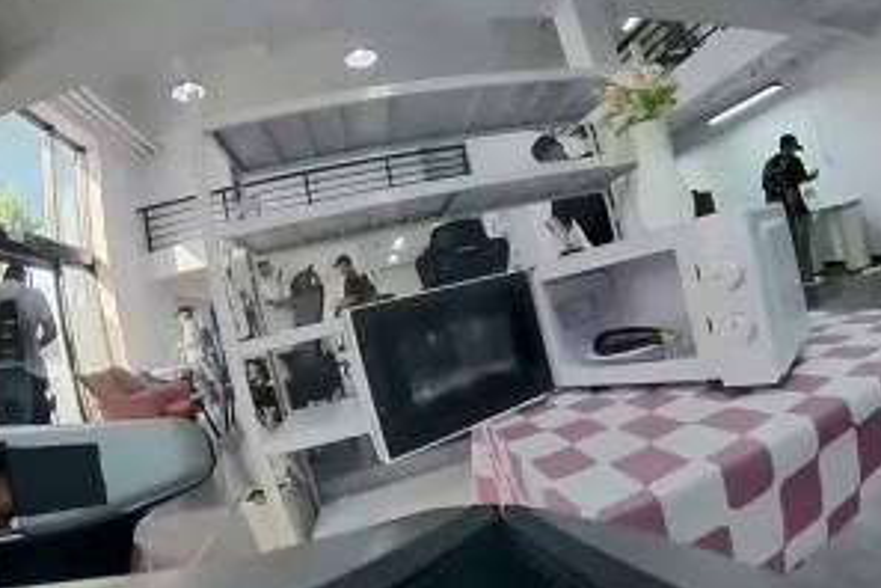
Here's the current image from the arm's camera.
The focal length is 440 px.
the microwave @ (455, 357) width (real)	24.2 cm.
